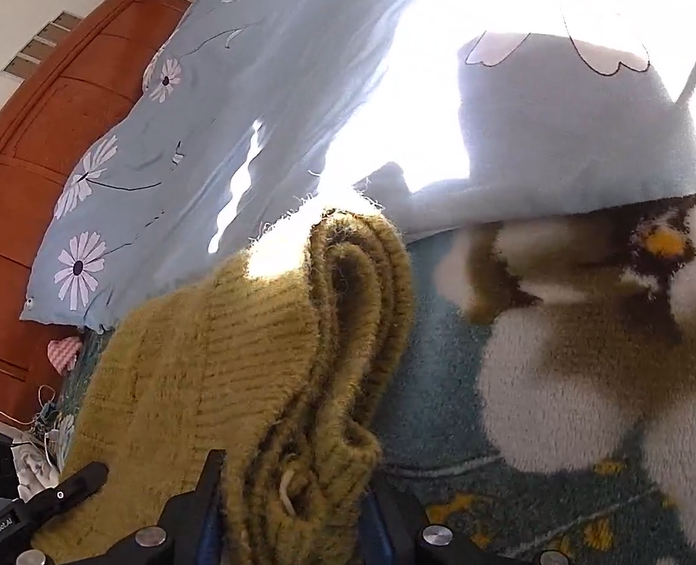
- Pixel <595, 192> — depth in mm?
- Looks like 99mm.
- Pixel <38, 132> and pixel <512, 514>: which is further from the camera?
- Pixel <38, 132> is further away.
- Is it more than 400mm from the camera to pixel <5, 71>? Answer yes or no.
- Yes
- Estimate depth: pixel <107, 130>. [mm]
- Somewhere near 1020mm.
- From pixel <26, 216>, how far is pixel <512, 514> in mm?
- Approximately 1213mm.
